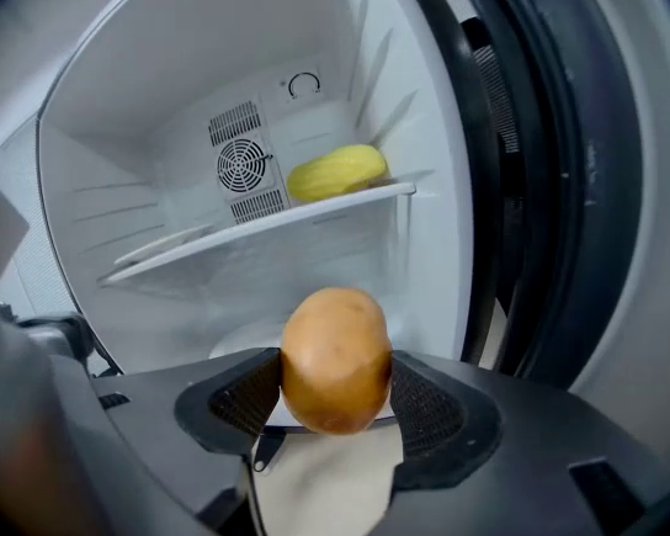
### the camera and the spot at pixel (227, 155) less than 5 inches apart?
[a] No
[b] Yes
a

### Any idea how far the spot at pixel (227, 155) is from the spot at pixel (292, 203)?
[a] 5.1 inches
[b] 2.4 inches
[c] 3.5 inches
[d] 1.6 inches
a

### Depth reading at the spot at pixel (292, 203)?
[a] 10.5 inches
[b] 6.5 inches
a

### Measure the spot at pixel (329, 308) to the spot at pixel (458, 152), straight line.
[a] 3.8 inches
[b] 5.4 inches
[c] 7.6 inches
a

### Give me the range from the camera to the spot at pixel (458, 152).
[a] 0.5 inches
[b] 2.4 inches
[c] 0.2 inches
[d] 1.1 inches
b

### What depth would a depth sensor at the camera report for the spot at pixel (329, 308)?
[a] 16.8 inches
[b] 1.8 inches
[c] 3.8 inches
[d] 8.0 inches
c

